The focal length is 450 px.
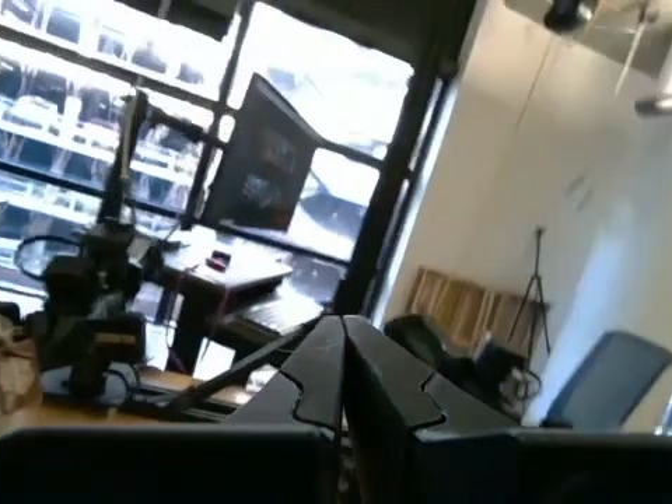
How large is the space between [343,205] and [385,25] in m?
1.391

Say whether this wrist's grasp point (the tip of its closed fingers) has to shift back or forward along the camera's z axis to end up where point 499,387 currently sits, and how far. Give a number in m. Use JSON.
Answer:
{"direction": "forward", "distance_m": 0.629}

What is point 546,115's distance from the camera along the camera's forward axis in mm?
3401

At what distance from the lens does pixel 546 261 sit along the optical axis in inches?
139.39

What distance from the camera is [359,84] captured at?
356.3 centimetres

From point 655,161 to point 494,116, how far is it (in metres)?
1.059

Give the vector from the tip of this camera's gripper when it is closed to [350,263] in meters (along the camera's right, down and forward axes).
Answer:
(0.021, -0.001, 0.625)

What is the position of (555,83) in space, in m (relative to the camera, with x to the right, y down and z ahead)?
(1.555, -1.205, 3.371)

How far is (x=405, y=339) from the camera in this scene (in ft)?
3.316

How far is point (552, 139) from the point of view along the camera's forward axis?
3.409m

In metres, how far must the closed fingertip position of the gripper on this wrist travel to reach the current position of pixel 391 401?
0.044

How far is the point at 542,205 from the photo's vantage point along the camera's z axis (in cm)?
349.2

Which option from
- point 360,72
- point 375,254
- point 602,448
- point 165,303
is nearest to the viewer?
point 602,448

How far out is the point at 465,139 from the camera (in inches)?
136.77

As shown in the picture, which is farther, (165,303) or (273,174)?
(273,174)

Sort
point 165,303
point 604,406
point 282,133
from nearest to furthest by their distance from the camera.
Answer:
point 165,303, point 282,133, point 604,406

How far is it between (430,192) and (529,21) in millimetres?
1385

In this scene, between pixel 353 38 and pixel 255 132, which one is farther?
pixel 353 38

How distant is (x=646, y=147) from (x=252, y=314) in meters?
3.184

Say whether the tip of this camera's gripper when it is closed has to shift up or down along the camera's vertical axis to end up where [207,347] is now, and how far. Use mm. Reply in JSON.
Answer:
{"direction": "down", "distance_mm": 213}

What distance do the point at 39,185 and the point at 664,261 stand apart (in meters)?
4.336

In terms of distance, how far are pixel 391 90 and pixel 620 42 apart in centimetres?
155.5

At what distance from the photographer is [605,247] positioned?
334.6 centimetres

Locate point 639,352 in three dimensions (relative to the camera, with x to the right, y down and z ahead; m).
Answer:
(1.006, 0.335, 1.587)

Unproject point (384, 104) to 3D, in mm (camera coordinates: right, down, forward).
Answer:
(371, -1164, 3624)

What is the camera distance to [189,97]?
3.347 meters
